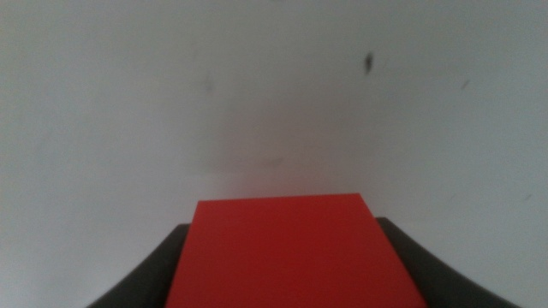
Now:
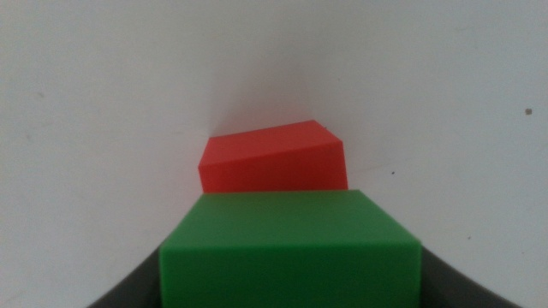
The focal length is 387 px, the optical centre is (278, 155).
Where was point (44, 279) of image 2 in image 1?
out of view
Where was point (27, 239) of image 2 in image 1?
out of view
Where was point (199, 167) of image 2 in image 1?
moved
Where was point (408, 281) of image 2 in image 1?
on the gripper
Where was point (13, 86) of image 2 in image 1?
out of view
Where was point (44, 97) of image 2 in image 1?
out of view
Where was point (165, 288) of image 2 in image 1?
on the gripper
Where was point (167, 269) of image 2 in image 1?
on the gripper
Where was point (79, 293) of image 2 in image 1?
out of view
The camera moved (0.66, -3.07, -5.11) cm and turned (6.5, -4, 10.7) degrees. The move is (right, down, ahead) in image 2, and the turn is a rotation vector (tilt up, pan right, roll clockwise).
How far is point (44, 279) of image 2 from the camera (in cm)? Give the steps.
Same point in image 1: out of view, so can't triangulate
Estimated depth ≈ 17.5 cm
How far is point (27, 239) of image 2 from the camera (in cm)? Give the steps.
Same point in image 1: out of view, so can't triangulate
Estimated depth ≈ 17.0 cm
